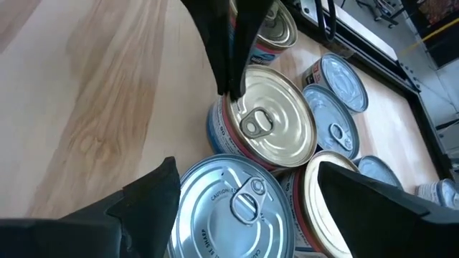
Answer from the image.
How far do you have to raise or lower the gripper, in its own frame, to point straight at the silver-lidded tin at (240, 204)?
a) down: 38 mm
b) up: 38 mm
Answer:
a
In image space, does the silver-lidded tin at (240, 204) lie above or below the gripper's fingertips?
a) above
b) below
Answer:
b
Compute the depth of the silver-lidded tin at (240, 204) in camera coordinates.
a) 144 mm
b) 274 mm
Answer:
a
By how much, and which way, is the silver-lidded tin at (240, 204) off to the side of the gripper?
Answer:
Left: 6 mm.
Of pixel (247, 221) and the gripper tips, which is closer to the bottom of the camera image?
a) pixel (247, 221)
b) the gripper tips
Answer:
a
